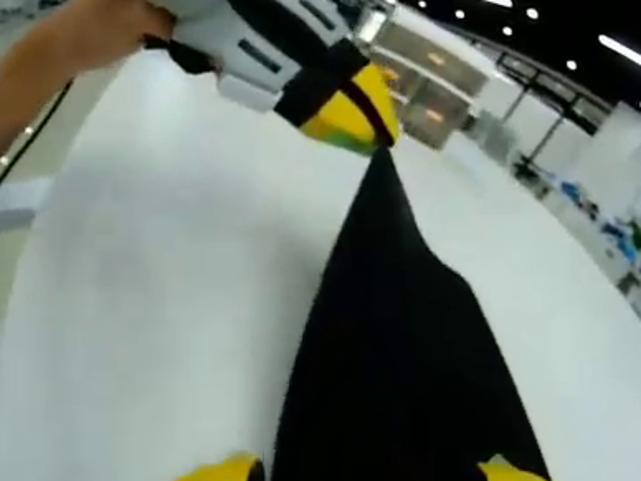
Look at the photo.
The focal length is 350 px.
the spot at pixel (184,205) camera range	23.5cm.
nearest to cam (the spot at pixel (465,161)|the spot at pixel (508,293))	The spot at pixel (508,293).
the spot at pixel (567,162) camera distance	442.3cm.
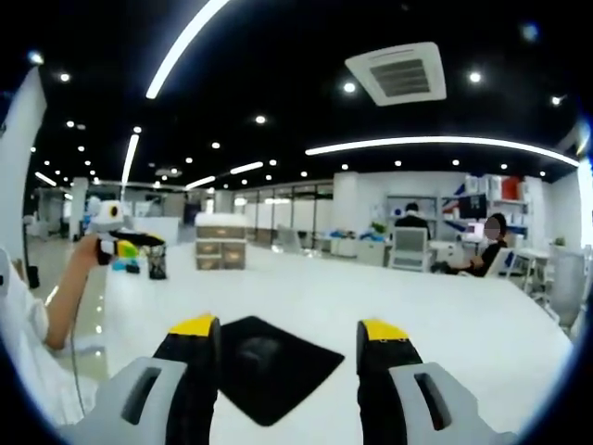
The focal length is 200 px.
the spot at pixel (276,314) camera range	46.4cm.
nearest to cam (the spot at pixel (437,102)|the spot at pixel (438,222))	The spot at pixel (437,102).
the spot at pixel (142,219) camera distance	104.6cm.
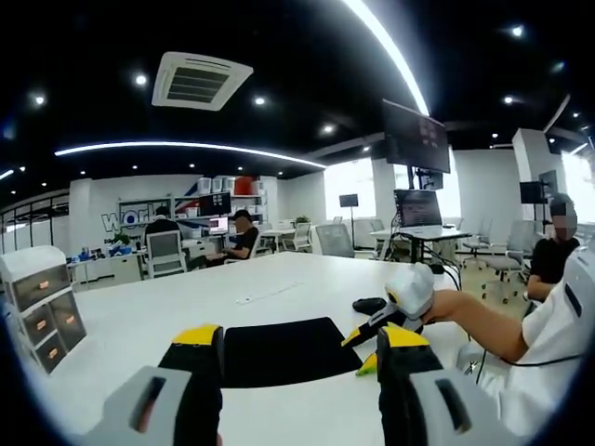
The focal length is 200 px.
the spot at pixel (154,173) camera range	383.0cm.
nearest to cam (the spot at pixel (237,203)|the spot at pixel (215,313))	The spot at pixel (215,313).
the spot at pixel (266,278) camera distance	83.0cm.
